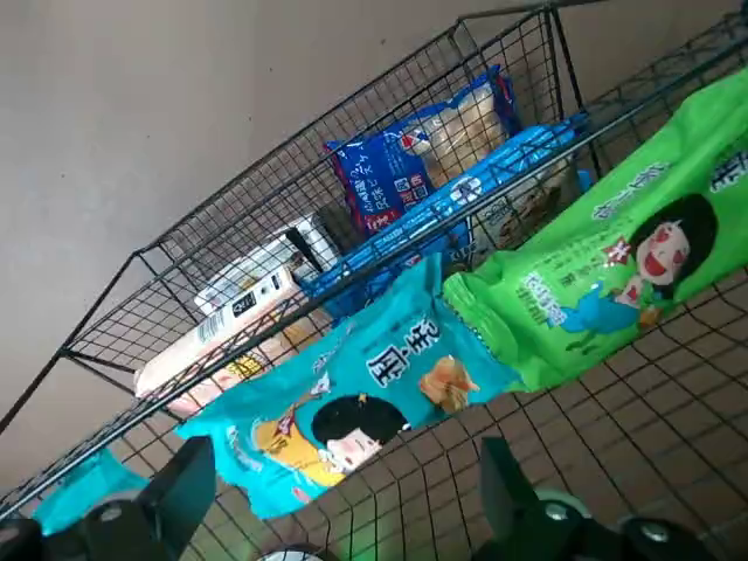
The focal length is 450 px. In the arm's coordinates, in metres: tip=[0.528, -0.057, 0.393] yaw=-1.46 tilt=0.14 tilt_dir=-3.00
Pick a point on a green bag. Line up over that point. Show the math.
Green bag: at (658, 230)
Going straight down, the gripper lands at: (350, 441)
Gap right in the image ≈ 0.092 m
Gap up in the image ≈ 0.073 m
Image right, in the arm's axes = (cos(yaw), sin(yaw)) = (cos(-1.46), sin(-1.46)) = (0.111, -0.994)
Image up, in the arm's axes = (-sin(yaw), cos(yaw)) = (0.994, 0.111)
Move = gap right · image right + gap up · image up = 0.092 · (0.111, -0.994) + 0.073 · (0.994, 0.111) = (0.083, -0.083) m
Goal = tip + move = (0.528, -0.057) + (0.083, -0.083) = (0.611, -0.140) m
Length of the move = √(0.083² + (-0.083)²) = 0.117 m
Already lined up (within 0.02 m)? 0.117 ≥ 0.02, so no
